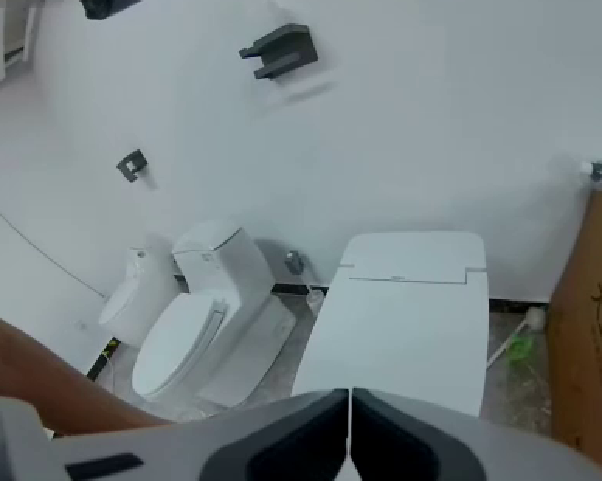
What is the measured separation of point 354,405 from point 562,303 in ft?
3.15

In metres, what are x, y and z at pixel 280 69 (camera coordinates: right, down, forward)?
(-0.071, -0.461, 0.581)

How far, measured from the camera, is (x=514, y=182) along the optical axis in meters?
0.48

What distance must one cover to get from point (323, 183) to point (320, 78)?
336mm

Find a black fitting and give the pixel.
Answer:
[280, 48]

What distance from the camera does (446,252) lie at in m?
0.54

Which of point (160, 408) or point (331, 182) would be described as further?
point (160, 408)

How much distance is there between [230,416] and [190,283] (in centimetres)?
113.8

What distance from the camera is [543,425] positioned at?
357 millimetres

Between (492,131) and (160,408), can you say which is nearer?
(492,131)

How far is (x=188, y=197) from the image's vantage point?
4.184 feet

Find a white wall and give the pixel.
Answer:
(469, 64)

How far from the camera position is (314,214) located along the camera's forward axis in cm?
92.9

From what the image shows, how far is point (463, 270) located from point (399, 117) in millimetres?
438

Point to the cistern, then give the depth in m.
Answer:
(415,255), 0.580 m

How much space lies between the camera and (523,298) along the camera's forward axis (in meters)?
0.64

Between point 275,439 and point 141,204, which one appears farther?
point 141,204

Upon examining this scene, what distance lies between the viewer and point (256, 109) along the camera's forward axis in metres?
0.76

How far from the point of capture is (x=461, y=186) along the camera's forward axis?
0.58m

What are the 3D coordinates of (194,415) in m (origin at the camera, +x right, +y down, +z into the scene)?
(-0.633, 0.926, 1.061)
